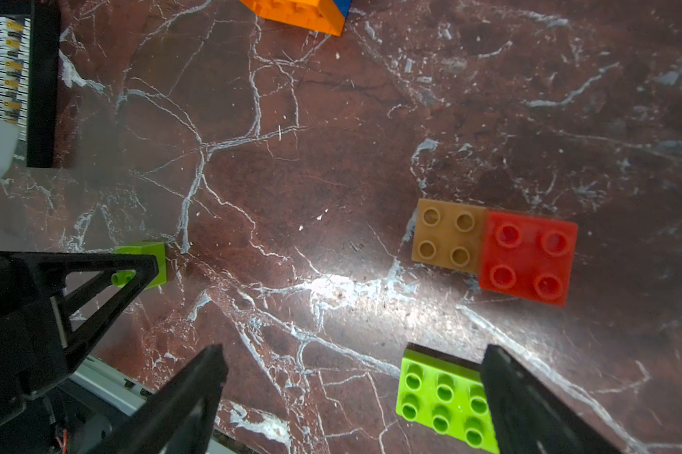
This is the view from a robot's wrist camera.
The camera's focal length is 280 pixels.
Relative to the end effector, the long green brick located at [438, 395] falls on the right.
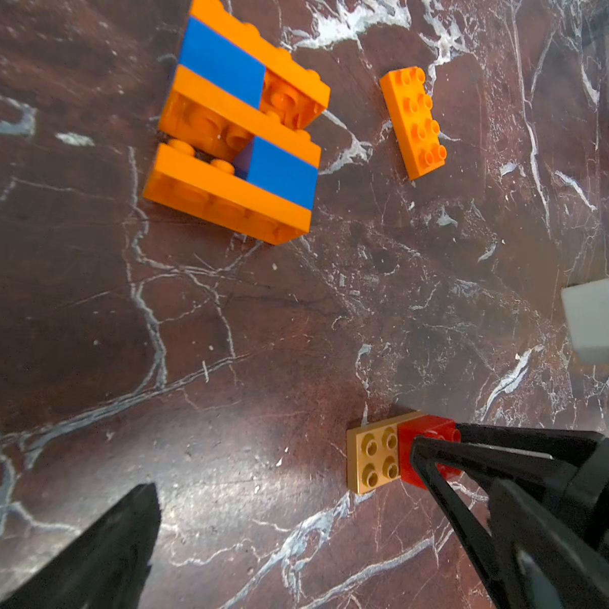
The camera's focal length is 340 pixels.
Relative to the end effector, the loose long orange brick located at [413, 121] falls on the right.
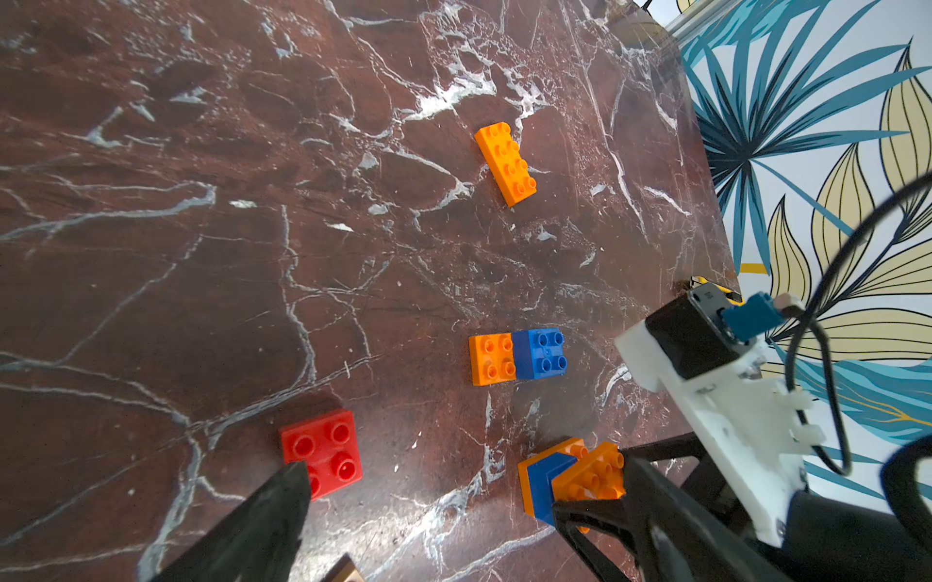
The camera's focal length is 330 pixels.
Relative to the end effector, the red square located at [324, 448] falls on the left.
